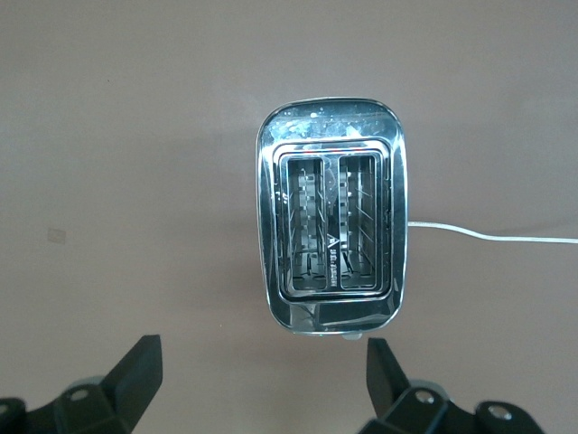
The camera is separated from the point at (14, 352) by 59 cm.
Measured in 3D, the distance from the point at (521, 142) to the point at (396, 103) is 20 cm.
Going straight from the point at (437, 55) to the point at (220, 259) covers 45 cm.
